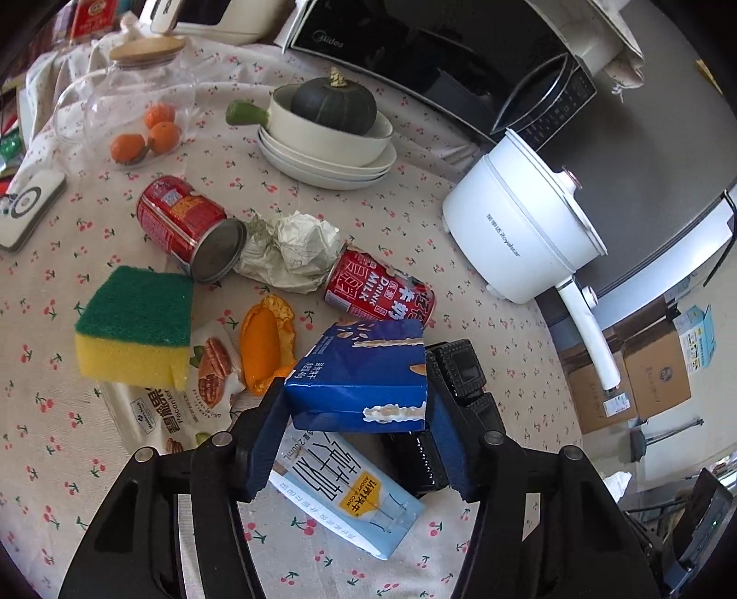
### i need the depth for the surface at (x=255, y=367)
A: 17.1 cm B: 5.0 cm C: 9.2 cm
A

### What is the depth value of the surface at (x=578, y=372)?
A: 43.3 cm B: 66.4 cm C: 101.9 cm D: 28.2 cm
C

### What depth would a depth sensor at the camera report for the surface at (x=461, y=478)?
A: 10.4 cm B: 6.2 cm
B

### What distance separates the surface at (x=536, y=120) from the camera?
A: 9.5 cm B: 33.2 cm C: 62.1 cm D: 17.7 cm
B

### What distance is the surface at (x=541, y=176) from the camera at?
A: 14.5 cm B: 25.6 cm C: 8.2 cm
B

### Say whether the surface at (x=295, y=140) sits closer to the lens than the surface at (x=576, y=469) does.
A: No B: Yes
A

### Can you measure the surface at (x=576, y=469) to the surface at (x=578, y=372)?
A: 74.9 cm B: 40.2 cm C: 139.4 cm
C

